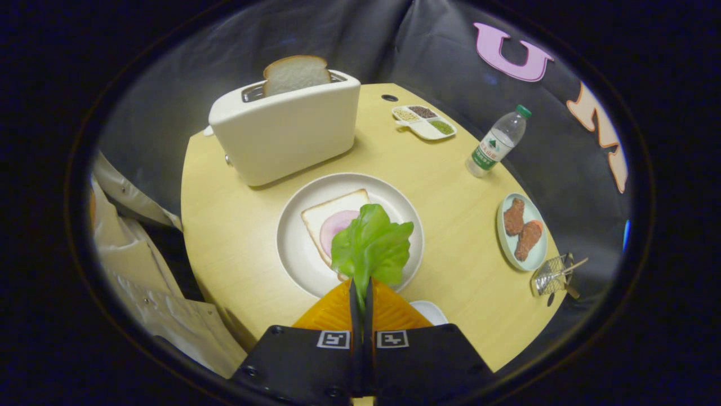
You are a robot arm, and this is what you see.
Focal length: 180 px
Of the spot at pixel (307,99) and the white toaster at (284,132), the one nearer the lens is the spot at pixel (307,99).
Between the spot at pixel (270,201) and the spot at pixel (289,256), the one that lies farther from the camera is the spot at pixel (270,201).
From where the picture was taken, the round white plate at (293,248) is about 8.9 inches away.
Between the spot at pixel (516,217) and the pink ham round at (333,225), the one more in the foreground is the pink ham round at (333,225).
